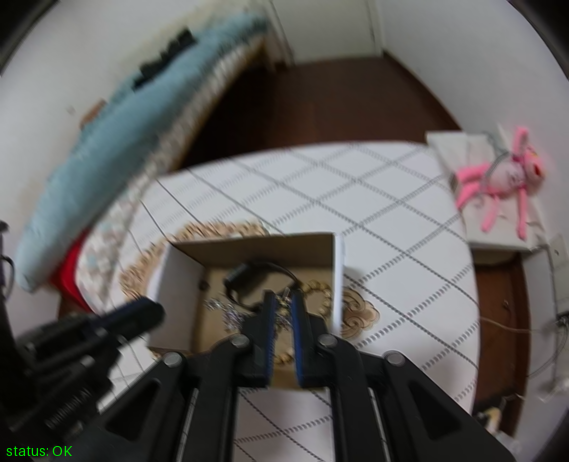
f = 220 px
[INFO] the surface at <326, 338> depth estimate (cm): 8.1
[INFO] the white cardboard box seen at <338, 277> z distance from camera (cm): 14.9
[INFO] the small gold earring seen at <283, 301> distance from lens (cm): 21.3
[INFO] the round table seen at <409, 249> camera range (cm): 20.8
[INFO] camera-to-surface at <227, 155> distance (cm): 109.6
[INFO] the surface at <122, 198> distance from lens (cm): 41.2
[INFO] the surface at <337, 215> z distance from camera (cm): 25.1
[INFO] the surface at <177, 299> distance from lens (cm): 21.9
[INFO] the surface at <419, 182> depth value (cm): 23.6
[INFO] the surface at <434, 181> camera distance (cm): 23.0
